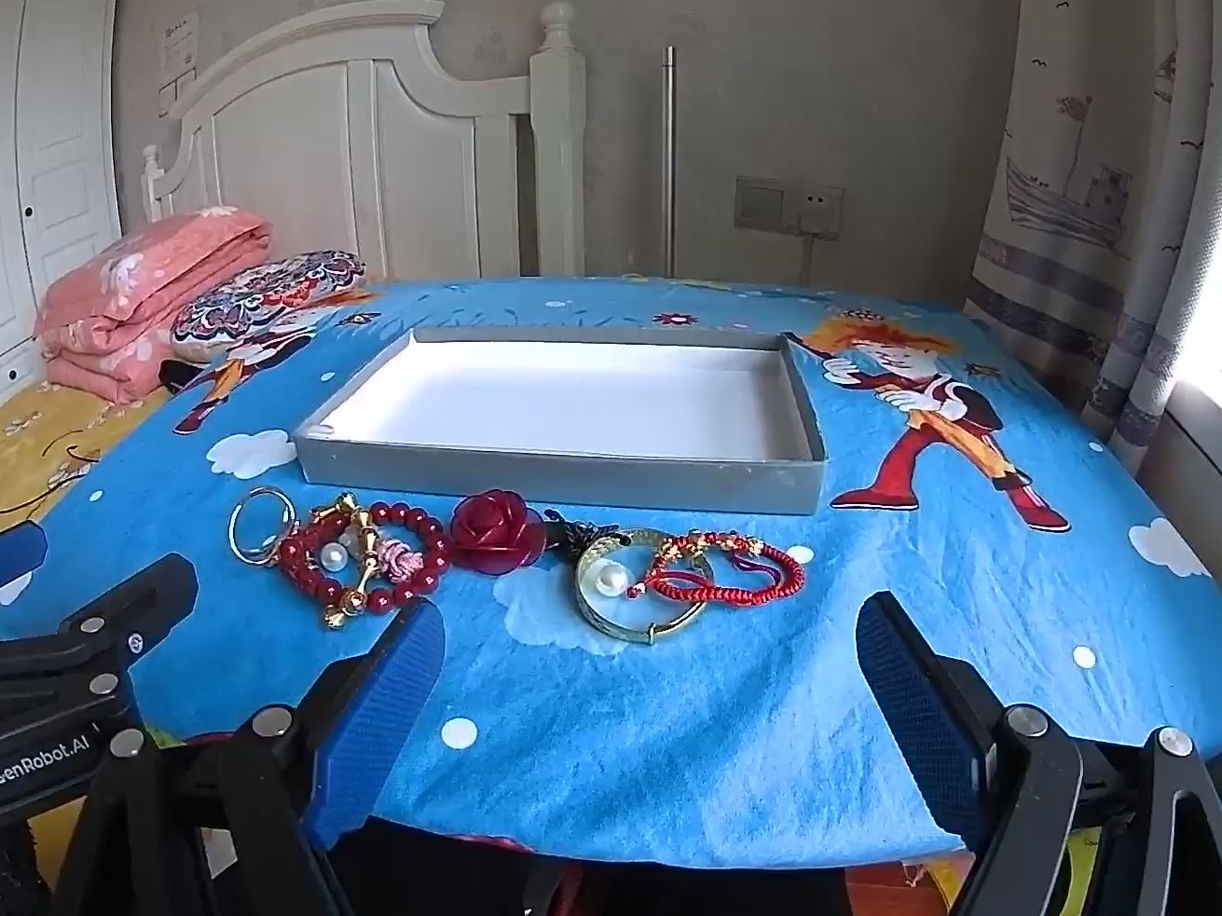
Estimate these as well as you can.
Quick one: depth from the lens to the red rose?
242 mm

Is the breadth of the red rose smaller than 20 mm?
No

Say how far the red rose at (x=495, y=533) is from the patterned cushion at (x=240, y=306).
780 mm

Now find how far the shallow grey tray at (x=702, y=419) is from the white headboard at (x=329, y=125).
1146 mm

